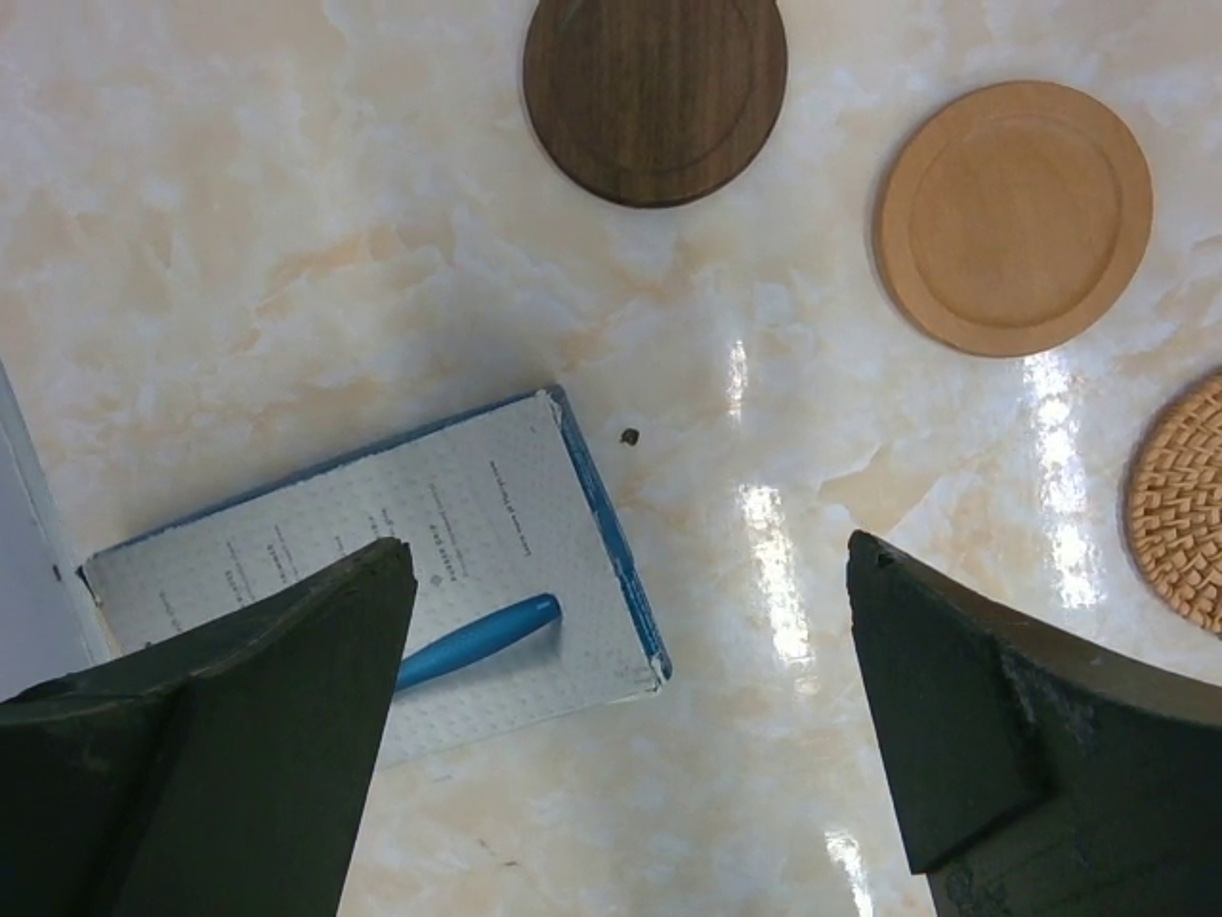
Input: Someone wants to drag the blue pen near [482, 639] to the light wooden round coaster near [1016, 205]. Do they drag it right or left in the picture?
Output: right
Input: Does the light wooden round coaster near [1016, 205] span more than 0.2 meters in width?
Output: No.
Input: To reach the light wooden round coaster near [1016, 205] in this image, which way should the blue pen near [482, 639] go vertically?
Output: up
